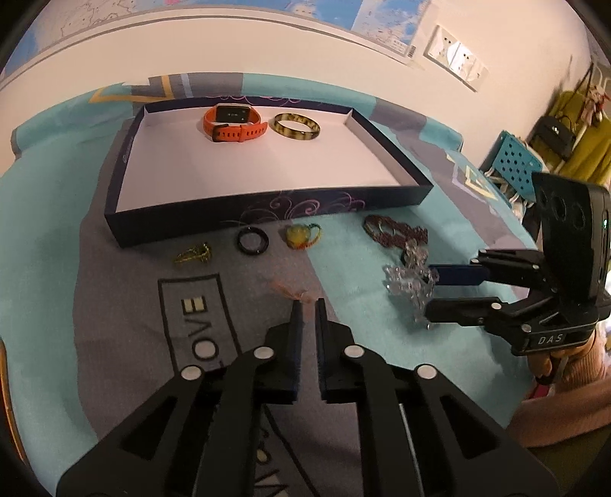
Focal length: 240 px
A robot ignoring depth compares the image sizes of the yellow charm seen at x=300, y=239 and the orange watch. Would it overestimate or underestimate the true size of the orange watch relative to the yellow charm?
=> underestimate
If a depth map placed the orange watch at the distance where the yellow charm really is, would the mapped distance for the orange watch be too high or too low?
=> too low
